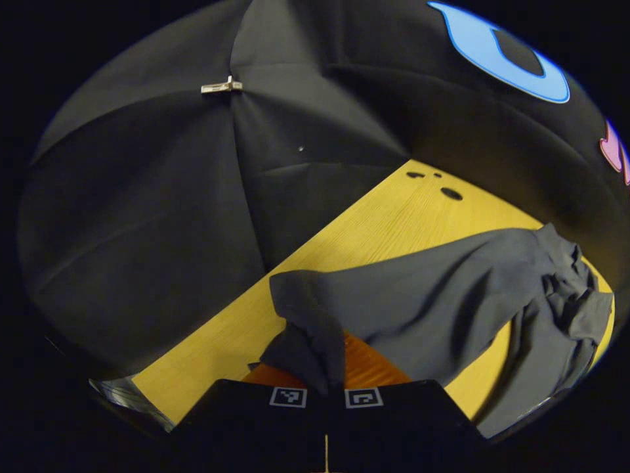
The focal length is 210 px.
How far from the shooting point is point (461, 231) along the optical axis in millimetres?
292

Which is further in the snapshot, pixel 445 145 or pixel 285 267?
pixel 445 145

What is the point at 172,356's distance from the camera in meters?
0.157

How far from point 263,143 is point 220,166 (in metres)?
0.123

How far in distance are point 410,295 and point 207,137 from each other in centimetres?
51.9

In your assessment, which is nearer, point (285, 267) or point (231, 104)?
point (285, 267)

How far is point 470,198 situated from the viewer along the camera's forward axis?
37.3 centimetres

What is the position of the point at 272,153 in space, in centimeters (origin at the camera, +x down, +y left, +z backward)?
(-23.9, 11.0, -49.0)

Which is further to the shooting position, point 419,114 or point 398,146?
point 398,146

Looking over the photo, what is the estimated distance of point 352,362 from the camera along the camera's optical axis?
0.275 ft

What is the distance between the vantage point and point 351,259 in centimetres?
26.0

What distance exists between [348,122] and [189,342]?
1.879 feet

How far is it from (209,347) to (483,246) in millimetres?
393

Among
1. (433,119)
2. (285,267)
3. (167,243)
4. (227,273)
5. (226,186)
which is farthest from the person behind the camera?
(227,273)

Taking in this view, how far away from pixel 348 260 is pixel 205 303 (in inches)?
20.44

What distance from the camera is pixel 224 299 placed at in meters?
0.604

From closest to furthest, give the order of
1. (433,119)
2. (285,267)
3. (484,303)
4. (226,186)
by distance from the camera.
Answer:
(484,303) < (285,267) < (433,119) < (226,186)

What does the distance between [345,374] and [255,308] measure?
0.515 feet

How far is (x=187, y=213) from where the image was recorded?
17.12 inches

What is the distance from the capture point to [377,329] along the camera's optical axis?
0.543 feet

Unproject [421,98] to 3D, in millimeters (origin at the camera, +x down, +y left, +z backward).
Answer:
(-355, -230, -325)

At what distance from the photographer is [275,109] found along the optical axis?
41.0cm

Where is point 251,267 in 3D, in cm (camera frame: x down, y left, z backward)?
(11.0, 20.4, -64.6)
